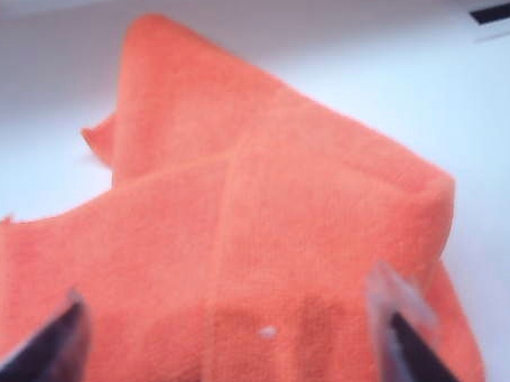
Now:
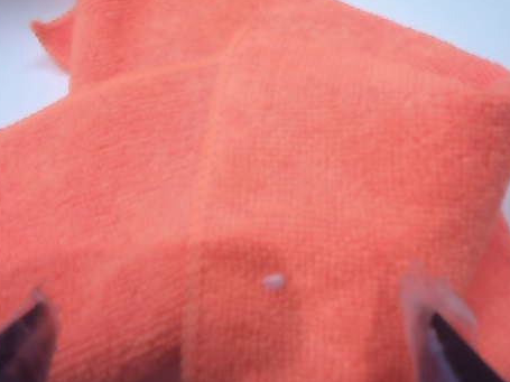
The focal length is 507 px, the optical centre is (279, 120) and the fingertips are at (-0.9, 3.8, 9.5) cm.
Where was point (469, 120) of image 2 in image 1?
[402, 215]
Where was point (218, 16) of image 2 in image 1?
[226, 119]
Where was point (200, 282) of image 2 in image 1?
[214, 333]
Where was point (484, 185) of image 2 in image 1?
[415, 261]
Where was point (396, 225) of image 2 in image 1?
[353, 290]
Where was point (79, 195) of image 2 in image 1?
[121, 267]
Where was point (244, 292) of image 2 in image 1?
[246, 340]
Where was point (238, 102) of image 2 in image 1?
[241, 198]
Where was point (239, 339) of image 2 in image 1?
[243, 375]
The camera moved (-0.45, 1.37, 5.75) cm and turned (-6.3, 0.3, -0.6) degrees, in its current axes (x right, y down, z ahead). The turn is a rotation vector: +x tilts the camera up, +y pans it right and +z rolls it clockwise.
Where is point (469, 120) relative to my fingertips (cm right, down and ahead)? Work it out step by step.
In image 1: (402, 215)
Lens distortion: small
Corrected for the turn = (402, 215) rotated by (6.3, -0.3, 0.6) degrees = (397, 159)
Disparity in x = 397 - 469 = -72 px
Pixels from centre = 397 - 279 = 118 px
Depth = (focal length * move right - pixels from centre * move ahead) / disparity = (507 * (-0.45) - 118 * 5.75) / (-72) = (-228.15 - 678.5) / (-72) = -906.65 / (-72) = 12.6 cm
Right of the camera = (x - centre x) * depth / focal length = (469 - 279) * 12.6 / 507 = 4.7 cm
Down from the camera = (y - centre y) * depth / focal length = (120 - 120) * 12.6 / 507 = 0.0 cm
Offset = (right, down, depth) - fingertips = (4.7, 0.0, 12.6) - (-0.9, 3.8, 9.5) = (5.6, -3.8, 3.1) cm
Between the fingers? no
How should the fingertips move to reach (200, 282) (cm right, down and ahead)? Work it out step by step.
In image 1: (214, 333)
Lens distortion: small
Corrected for the turn = (214, 333) rotated by (6.3, -0.3, 0.6) degrees = (212, 270)
Disparity in x = 212 - 200 = 12 px
Pixels from centre = 212 - 279 = -67 px
Depth = (focal length * move right - pixels from centre * move ahead) / disparity = (507 * (-0.45) - (-67) * 5.75) / 12 = (-228.15 - (-385.25)) / 12 = 157.1 / 12 = 13.1 cm
Right of the camera = (x - centre x) * depth / focal length = (200 - 279) * 13.1 / 507 = -2.0 cm
Down from the camera = (y - centre y) * depth / focal length = (282 - 120) * 13.1 / 507 = 4.2 cm
Offset = (right, down, depth) - fingertips = (-2.0, 4.2, 13.1) - (-0.9, 3.8, 9.5) = (-1.1, 0.4, 3.6) cm
Between the fingers? no
